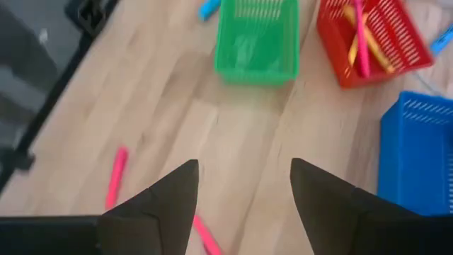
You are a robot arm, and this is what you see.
1. Retreating from the red basket seen at (389, 23): gripper down or up in the image?
down
2. To end up at the blue basket seen at (415, 159), should the pink plastic marker seen at (122, 154) be nudged left or right?
right
3. Left or right: which lateral move takes the gripper away from the red basket seen at (389, 23)?
left
4. Regarding the picture, is the blue basket seen at (415, 159) down or up from the yellow marker seen at (351, 14)?
down
5. With the yellow marker seen at (351, 14) as the goal, is the required motion of the pink plastic marker seen at (122, 154) to the left or to the right in the image?
right
6. Would the fingertips undershoot the level of the pink plastic marker seen at (122, 154) were the gripper moved 10 centimeters forward along its axis?
yes
7. In this photo, which way must the red basket seen at (389, 23) travel vertically to reach the pink plastic marker seen at (122, 154): up or down?
down
